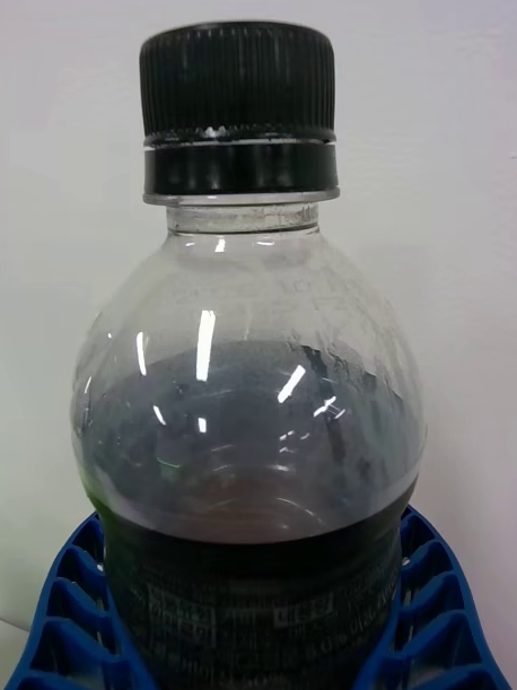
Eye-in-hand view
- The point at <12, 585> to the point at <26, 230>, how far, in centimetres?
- 37.9 cm
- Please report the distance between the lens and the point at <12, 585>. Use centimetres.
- 44.4 cm
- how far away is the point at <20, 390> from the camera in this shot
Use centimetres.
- 32.6 cm
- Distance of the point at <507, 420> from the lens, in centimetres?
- 23.6 cm
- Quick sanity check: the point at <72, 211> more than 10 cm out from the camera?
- yes
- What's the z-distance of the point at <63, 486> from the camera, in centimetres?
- 35.3 cm
